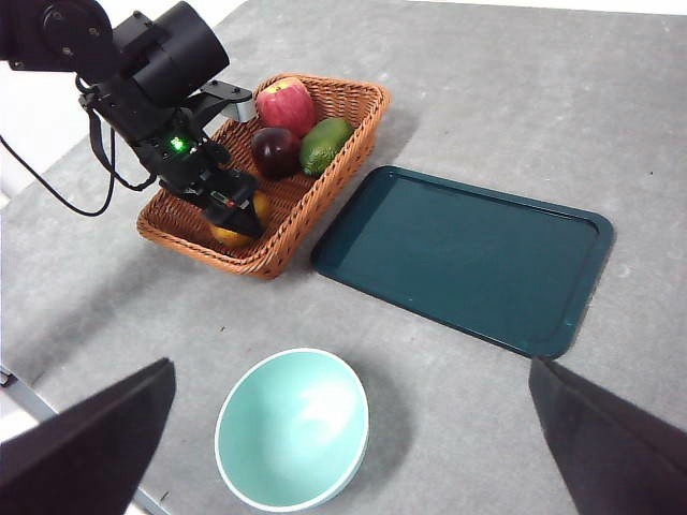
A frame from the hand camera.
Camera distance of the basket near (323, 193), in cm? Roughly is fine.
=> 51 centimetres
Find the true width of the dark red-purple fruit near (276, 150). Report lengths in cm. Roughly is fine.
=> 5 centimetres
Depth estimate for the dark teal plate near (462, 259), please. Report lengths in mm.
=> 471 millimetres
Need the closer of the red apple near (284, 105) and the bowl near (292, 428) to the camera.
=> the bowl
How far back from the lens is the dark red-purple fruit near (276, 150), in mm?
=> 553 millimetres
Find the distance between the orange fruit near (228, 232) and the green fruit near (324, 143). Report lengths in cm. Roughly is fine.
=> 15 centimetres
